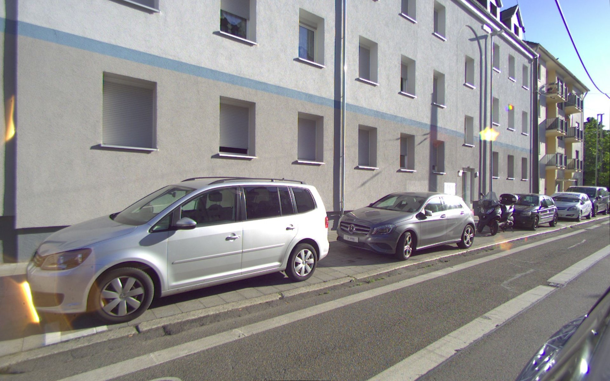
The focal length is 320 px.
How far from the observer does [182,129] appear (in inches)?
294

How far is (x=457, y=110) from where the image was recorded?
51.0 feet

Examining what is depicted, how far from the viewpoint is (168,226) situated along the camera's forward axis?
390 cm

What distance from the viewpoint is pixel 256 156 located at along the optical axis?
8.61 metres

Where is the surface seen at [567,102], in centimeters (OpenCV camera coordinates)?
(2392, -732, 2832)

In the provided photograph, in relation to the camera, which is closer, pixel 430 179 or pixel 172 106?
pixel 172 106

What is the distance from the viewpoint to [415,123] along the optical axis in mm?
13427

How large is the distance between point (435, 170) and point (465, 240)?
21.6 feet

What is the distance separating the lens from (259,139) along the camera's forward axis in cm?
875

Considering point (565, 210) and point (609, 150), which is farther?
point (609, 150)

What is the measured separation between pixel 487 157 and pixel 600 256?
37.4 feet

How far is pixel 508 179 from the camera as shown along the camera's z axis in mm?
19568

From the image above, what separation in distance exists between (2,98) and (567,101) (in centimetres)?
3749

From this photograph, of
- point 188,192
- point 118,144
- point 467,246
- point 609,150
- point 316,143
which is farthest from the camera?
point 609,150

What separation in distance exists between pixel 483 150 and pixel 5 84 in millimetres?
19430

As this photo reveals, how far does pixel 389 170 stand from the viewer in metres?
12.3

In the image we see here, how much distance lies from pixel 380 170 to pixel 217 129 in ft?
21.6

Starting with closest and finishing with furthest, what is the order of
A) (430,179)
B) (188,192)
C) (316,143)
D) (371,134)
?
(188,192) → (316,143) → (371,134) → (430,179)

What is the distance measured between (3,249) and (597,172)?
51.9 m

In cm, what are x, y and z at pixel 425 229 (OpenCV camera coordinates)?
(284, 93, 720)

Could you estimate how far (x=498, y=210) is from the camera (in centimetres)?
1094

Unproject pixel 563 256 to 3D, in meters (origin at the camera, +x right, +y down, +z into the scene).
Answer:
(6.25, 1.58, 7.51)
